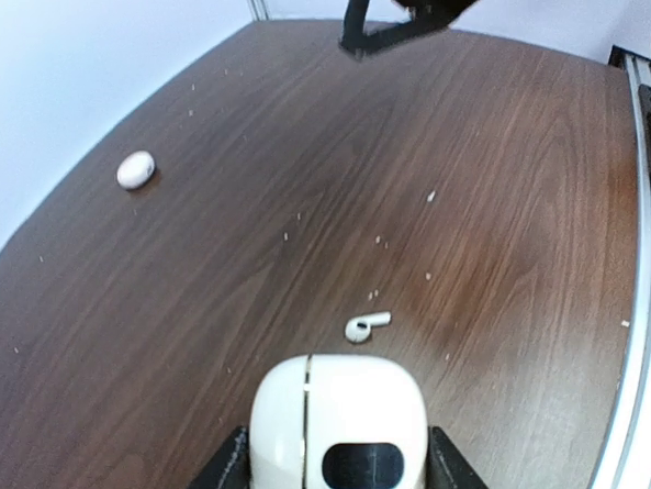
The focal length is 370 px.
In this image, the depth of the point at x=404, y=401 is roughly 77 mm.
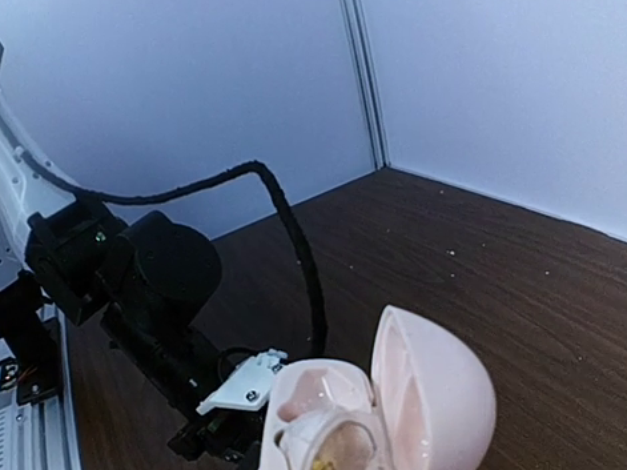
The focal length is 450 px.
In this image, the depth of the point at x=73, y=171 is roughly 701 mm.
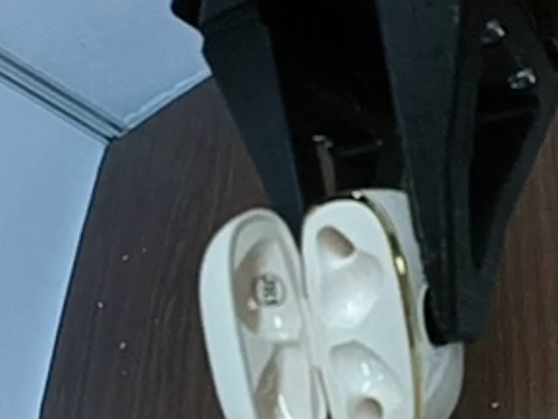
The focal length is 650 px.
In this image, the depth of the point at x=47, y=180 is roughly 839 mm.
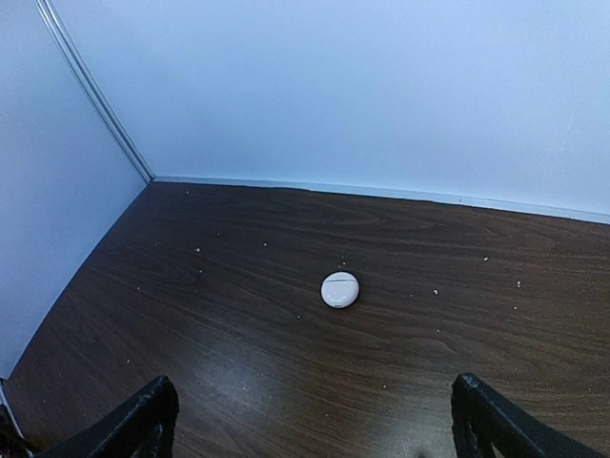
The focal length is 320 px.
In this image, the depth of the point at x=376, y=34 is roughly 363 mm.
